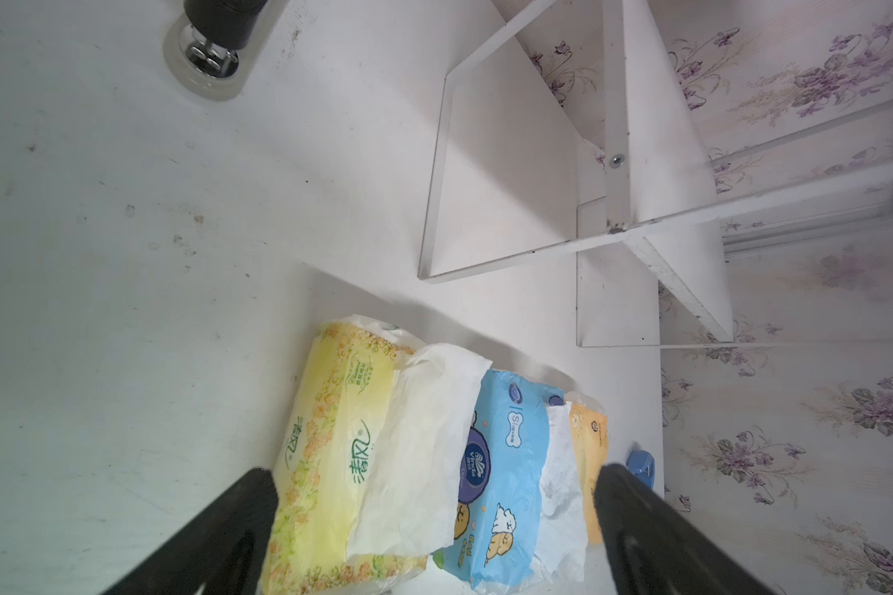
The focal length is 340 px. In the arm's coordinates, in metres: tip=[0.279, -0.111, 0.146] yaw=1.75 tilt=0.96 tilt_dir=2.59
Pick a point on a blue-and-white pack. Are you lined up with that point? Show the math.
Blue-and-white pack: pixel (490, 554)
Going straight down, the gripper lands at: (291, 427)
Gap right in the image ≈ 0.133 m
Gap up in the image ≈ -0.091 m
Image right, in the arm's axes = (cos(yaw), sin(yaw)) = (cos(1.75), sin(1.75)) = (-0.178, 0.984)
Image up, in the arm's axes = (-sin(yaw), cos(yaw)) = (-0.984, -0.178)
Move = gap right * image right + gap up * image up = 0.133 * (-0.178, 0.984) + (-0.091) * (-0.984, -0.178) = (0.066, 0.147) m
New position = tip + move = (0.279, -0.111) + (0.066, 0.147) = (0.345, 0.036) m
Length of the move = sqrt(0.066^2 + 0.147^2) = 0.161 m
Lined up (within 0.02 m)? 0.161 >= 0.02, so no
